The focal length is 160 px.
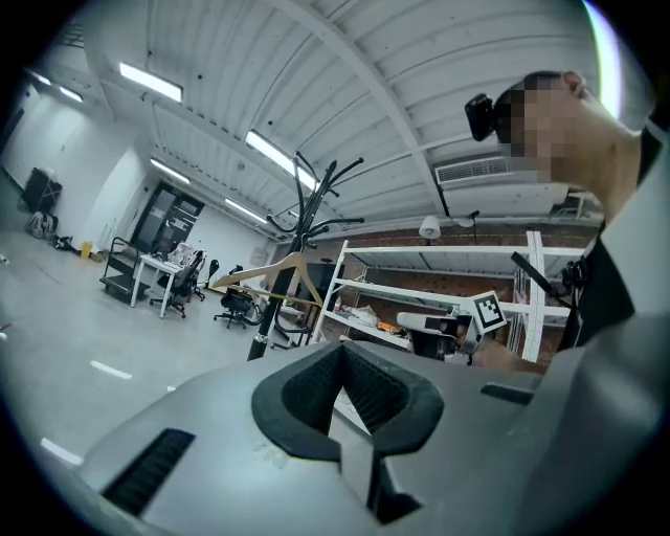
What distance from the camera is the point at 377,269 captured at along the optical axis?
2.410m

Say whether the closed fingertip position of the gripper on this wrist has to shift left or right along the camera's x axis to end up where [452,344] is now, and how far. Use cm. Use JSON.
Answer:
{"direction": "right", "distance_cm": 20.4}

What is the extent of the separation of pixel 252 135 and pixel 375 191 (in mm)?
1813

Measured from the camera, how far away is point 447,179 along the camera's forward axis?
1311 millimetres

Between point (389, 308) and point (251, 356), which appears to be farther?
point (389, 308)

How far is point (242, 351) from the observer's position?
2.010 meters

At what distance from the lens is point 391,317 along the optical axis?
197.7 centimetres

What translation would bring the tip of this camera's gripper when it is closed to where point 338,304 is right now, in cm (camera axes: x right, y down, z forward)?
(1.6, 42.5, 182.2)

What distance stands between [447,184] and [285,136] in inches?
82.31

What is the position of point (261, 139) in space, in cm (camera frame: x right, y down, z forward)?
(-83.9, -140.4, 138.7)

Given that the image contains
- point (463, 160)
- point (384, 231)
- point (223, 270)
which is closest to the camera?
point (463, 160)

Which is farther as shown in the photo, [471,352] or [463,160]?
[463,160]

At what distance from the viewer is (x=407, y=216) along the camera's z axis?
2547 millimetres

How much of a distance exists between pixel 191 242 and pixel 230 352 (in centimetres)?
390.6

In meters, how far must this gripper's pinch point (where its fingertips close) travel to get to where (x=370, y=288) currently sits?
1.558

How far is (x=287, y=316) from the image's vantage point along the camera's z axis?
137.47 inches

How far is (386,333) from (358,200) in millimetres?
2199

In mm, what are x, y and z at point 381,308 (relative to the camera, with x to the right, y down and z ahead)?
(625, 595, 2121)

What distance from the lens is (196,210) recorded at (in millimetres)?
3843

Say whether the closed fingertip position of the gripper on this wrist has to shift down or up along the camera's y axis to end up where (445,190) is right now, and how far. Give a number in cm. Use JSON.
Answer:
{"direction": "up", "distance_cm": 89.3}

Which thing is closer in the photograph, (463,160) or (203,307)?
(463,160)

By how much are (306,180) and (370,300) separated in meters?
1.912

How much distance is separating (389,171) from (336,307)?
1883 millimetres

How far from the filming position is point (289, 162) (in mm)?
1668

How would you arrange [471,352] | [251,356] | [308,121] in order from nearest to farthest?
[471,352] < [251,356] < [308,121]

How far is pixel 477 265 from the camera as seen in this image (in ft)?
4.083

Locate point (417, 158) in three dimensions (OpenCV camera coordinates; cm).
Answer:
(80.2, -107.1, 130.3)
